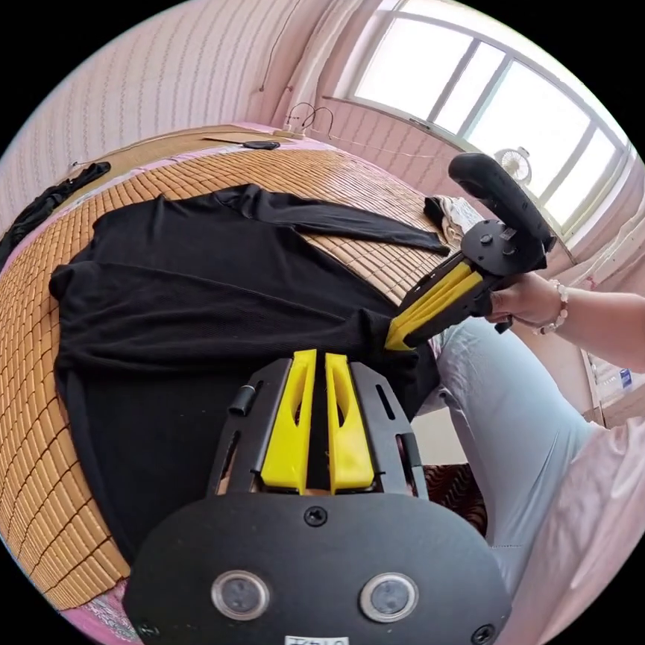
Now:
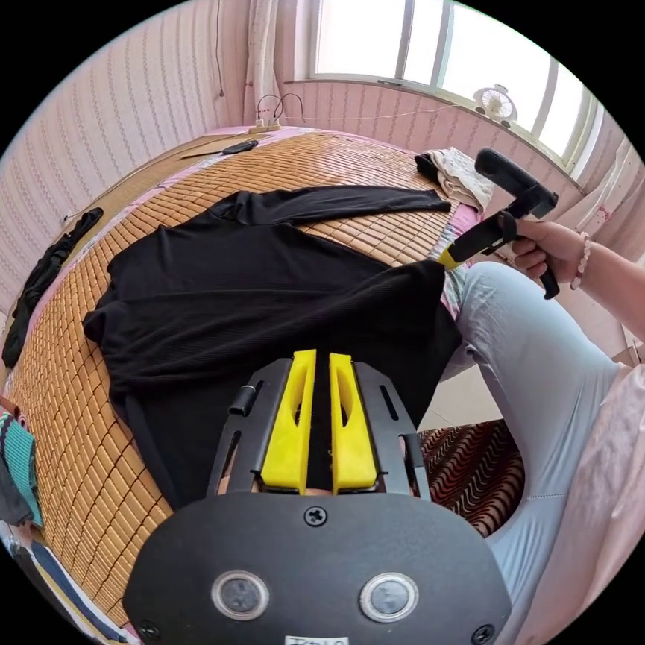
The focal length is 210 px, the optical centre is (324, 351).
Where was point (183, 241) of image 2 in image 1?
[177, 217]
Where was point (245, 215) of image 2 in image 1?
[250, 208]
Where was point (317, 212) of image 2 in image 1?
[322, 224]
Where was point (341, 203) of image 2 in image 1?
[347, 223]
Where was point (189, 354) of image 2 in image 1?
[149, 340]
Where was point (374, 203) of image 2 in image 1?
[379, 232]
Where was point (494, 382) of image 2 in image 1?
[464, 427]
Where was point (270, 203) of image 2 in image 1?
[277, 204]
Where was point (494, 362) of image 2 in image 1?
[467, 408]
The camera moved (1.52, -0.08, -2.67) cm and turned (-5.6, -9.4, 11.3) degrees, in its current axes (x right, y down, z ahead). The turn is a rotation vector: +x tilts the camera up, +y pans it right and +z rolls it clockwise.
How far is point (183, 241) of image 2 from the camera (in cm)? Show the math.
Match in image 1: (177, 217)
Lens distortion: too large to triangulate
Estimated depth ≈ 33.1 cm
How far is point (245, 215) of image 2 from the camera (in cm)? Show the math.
Match in image 1: (250, 208)
Lens distortion: too large to triangulate
Estimated depth ≈ 35.0 cm
